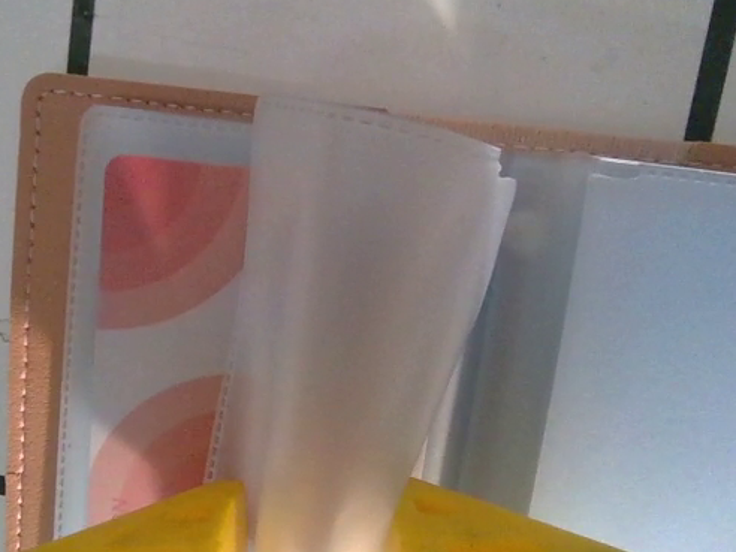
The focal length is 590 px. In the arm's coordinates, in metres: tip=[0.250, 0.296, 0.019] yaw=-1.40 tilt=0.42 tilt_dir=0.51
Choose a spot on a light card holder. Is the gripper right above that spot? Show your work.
Light card holder: at (35, 301)
Spot straight below the gripper: (309, 507)
Offset right in the image ≈ -0.049 m
Offset up in the image ≈ 0.033 m
Image right, in the arm's axes = (cos(yaw), sin(yaw)) = (cos(-1.40), sin(-1.40)) = (0.170, -0.985)
Image up, in the arm's axes = (-sin(yaw), cos(yaw)) = (0.985, 0.170)
Move = offset right * image right + offset up * image up = -0.049 * (0.170, -0.985) + 0.033 * (0.985, 0.170) = (0.024, 0.054) m
Target = tip + move = (0.250, 0.296) + (0.024, 0.054) = (0.274, 0.350) m
Length of the move = sqrt(0.024^2 + 0.054^2) = 0.059 m
Lined up (within 0.02 m)? 0.059 >= 0.02, so no
